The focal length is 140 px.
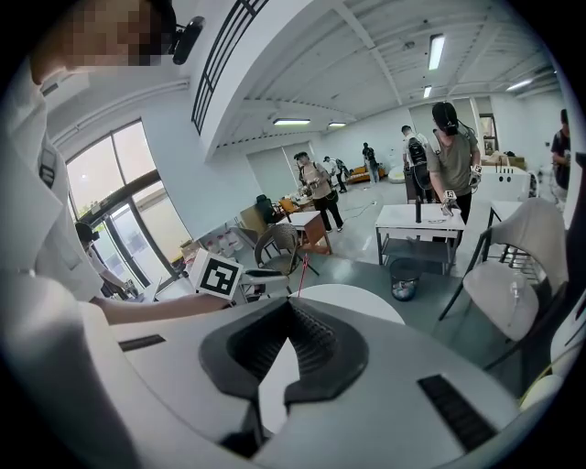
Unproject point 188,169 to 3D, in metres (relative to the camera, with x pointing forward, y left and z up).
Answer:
(2.955, 2.691, 1.592)

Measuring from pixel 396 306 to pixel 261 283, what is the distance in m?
1.15

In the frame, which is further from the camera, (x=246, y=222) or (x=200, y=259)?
(x=246, y=222)

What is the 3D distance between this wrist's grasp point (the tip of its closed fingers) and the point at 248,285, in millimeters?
179

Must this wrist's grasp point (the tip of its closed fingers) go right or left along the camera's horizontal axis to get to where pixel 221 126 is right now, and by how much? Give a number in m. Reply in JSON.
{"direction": "left", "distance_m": 1.212}

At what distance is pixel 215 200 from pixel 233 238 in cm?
123.5

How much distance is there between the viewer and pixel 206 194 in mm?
3321

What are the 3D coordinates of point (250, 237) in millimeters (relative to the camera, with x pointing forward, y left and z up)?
(1667, 502, -98)

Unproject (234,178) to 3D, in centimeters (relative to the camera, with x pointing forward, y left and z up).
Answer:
(375.4, 164.6, 151.6)

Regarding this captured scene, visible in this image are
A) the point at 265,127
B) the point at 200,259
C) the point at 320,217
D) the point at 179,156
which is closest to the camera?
the point at 200,259

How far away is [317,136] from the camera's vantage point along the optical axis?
5484 millimetres

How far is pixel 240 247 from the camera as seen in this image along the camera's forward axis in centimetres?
334.5

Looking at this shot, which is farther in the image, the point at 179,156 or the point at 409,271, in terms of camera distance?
the point at 179,156

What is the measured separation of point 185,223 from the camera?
10.027 ft

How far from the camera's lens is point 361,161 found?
5023 millimetres

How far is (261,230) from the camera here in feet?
13.75

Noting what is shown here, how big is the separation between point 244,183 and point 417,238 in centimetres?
418.0

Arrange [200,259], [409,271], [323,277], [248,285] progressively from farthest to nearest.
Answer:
[323,277], [409,271], [248,285], [200,259]

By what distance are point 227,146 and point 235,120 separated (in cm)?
139.4

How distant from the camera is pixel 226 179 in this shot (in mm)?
3616

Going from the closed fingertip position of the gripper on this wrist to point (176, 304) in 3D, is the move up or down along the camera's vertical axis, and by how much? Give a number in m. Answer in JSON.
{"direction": "down", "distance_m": 0.080}

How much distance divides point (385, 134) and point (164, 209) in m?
7.45

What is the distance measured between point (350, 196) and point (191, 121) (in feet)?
17.90

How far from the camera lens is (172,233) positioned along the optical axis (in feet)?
9.86

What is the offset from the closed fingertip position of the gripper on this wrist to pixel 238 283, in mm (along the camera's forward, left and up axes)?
(131, 90, -46)

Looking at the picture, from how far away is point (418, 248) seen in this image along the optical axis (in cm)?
103.9

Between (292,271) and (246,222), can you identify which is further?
(246,222)
